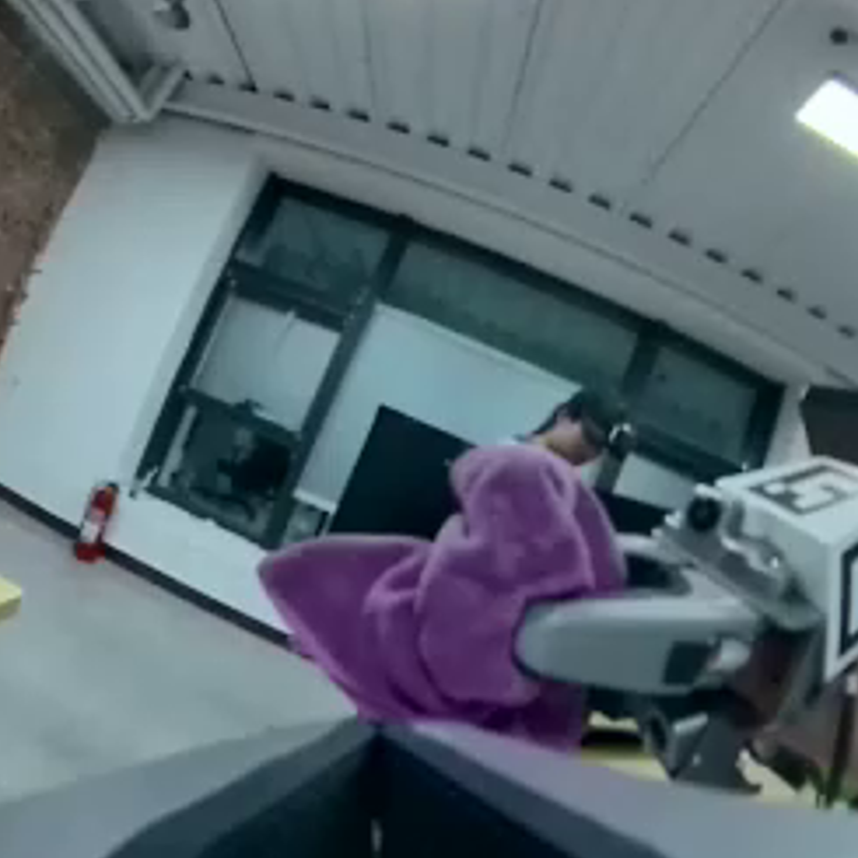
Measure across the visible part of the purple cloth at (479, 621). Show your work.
True size ≈ 12.2 cm
Opposite edges: (344, 693), (616, 549)
Size in the image = √((616 - 344)² + (693 - 549)²) = 308 px
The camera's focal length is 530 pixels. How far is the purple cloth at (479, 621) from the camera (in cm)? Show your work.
Depth = focal length × true size / size in the image = 530 × 12.2 / 308 = 21.0 cm
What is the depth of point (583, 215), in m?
2.461
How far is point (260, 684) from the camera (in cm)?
227.8
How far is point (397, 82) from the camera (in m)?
2.154
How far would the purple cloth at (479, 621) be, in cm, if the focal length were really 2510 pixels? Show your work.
Depth = focal length × true size / size in the image = 2510 × 12.2 / 308 = 99.4 cm
